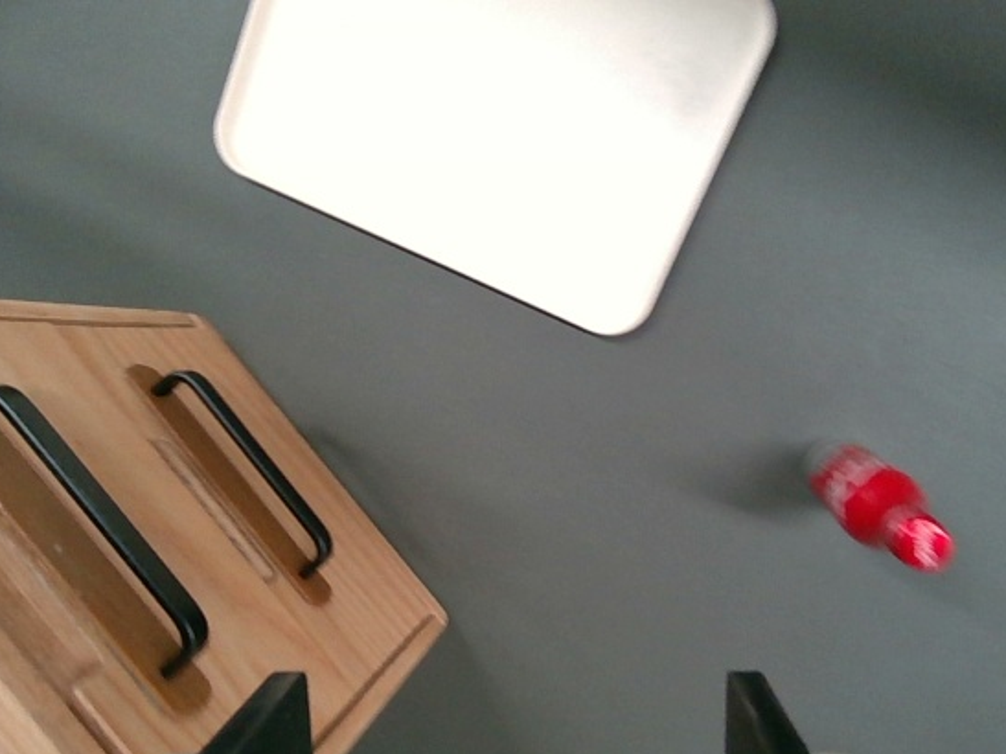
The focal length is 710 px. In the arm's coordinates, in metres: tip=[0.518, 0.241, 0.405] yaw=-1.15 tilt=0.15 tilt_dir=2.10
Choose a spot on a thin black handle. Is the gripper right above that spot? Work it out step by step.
Thin black handle: pixel (41, 436)
Going straight down, the gripper lands at: (624, 431)
Offset right in the picture ≈ -0.262 m
Offset up in the picture ≈ 0.034 m
Picture right, in the arm's axes = (cos(yaw), sin(yaw)) = (cos(-1.15), sin(-1.15)) = (0.408, -0.913)
Picture up, in the arm's axes = (-sin(yaw), cos(yaw)) = (0.913, 0.408)
Move = offset right × picture right + offset up × picture up = -0.262 × (0.408, -0.913) + 0.034 × (0.913, 0.408) = (-0.076, 0.253) m
Goal = tip + move = (0.518, 0.241) + (-0.076, 0.253) = (0.442, 0.494) m
Length of the move = √((-0.076)² + 0.253²) = 0.264 m
Lined up (within 0.02 m)? 0.264 ≥ 0.02, so no
